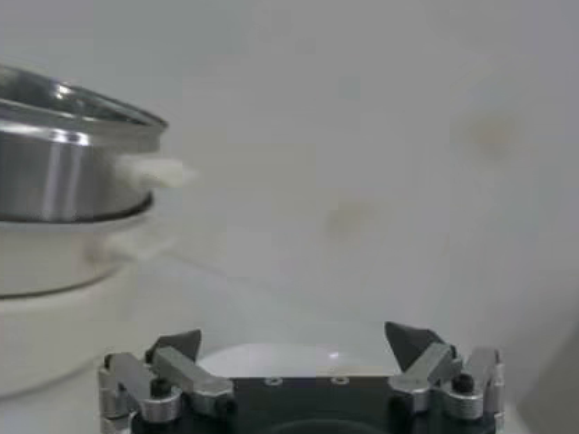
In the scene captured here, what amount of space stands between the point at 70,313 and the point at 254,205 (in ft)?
1.23

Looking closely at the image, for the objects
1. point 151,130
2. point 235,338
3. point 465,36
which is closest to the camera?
point 151,130

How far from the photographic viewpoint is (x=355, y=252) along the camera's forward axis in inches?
27.51

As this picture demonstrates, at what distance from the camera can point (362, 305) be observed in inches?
28.02

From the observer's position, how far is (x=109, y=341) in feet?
1.42

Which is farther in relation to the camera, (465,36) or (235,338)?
(465,36)

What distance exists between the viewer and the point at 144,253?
0.35 meters

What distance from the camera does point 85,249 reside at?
338 mm

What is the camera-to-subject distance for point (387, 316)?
2.338 ft

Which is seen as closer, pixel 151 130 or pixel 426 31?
pixel 151 130

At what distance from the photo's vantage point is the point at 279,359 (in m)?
0.47

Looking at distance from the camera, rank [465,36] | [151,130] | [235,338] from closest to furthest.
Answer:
[151,130]
[235,338]
[465,36]

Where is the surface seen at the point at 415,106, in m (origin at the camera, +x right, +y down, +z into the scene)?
(0.177, -0.156, 0.656)

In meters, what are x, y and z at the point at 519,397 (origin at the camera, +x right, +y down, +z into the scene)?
(0.365, 0.286, 0.726)

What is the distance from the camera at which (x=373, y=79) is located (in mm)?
653

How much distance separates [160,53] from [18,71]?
22.0cm

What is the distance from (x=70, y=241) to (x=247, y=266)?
0.40 m

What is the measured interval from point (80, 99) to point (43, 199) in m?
0.23

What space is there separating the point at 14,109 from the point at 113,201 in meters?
0.10

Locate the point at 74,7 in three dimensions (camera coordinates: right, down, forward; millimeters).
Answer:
(-312, -303, 657)

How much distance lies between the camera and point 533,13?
2.061 feet

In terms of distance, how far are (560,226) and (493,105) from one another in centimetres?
20.3

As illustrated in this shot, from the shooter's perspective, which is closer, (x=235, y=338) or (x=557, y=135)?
(x=235, y=338)
